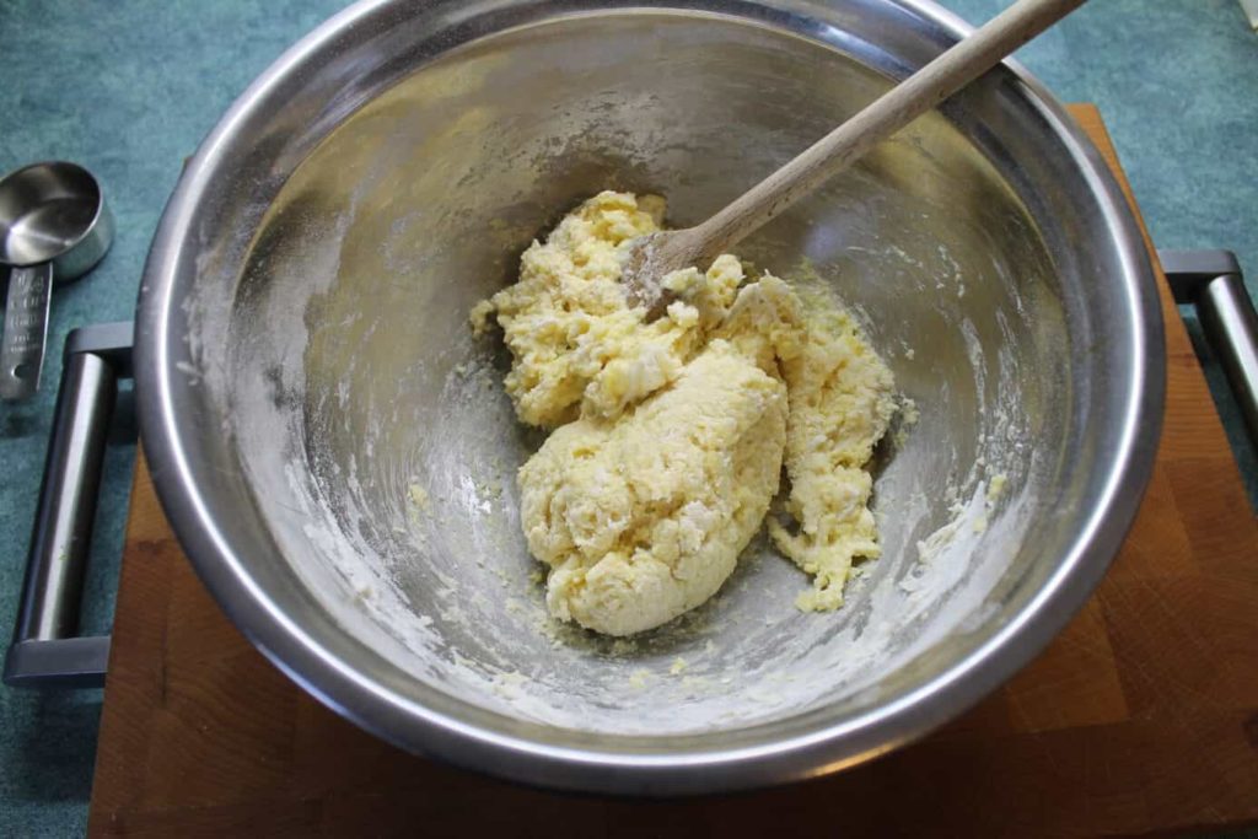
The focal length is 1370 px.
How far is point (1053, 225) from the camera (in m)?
0.472
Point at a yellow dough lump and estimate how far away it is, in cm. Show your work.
Position in the image: (679, 423)
Opposite edges: (525, 253), (842, 600)
Apparent span = √((842 − 525)² + (600 − 253)²) = 470 px
True span ≈ 18.0 cm
Depth = focal length × true span / apparent span = 1370 × 18.0 / 470 = 52.5 cm
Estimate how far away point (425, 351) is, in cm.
55.9
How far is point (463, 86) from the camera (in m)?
0.523
